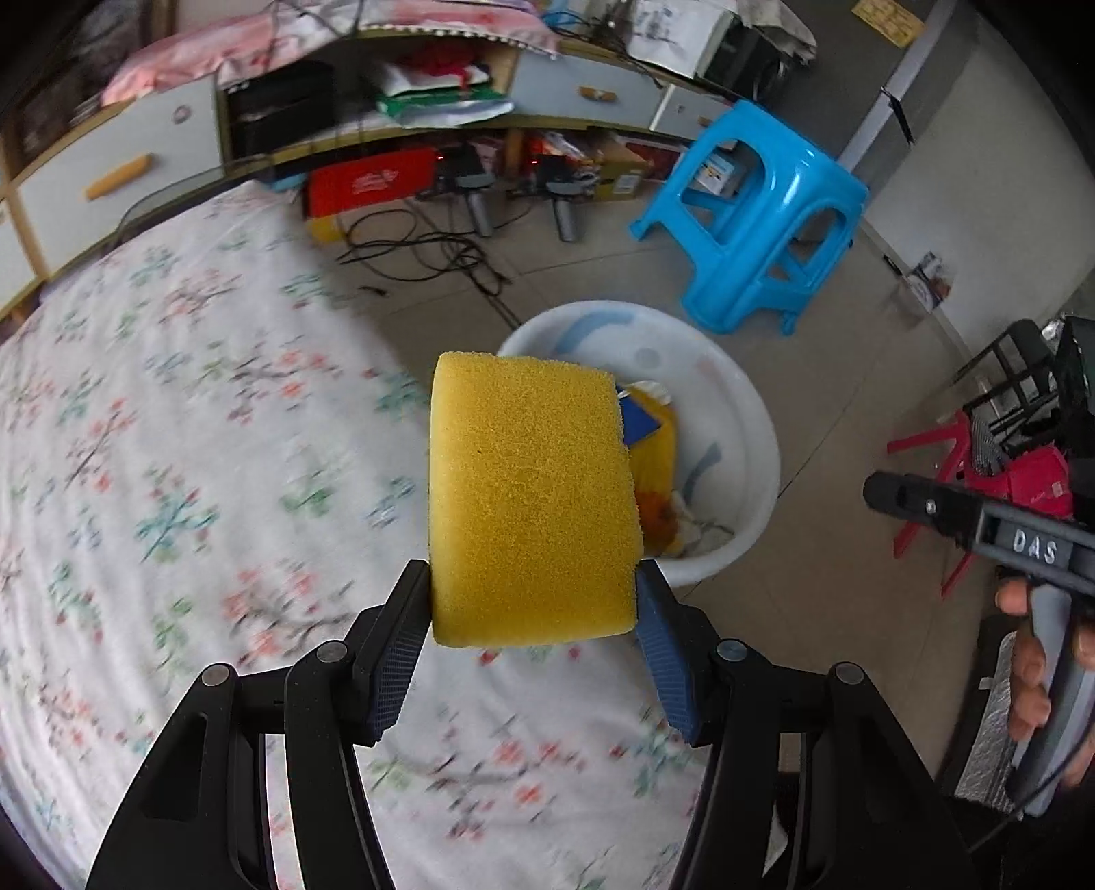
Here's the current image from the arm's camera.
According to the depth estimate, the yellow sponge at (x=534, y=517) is 11.0 cm from the camera.
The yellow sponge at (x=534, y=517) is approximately 5.8 cm in width.
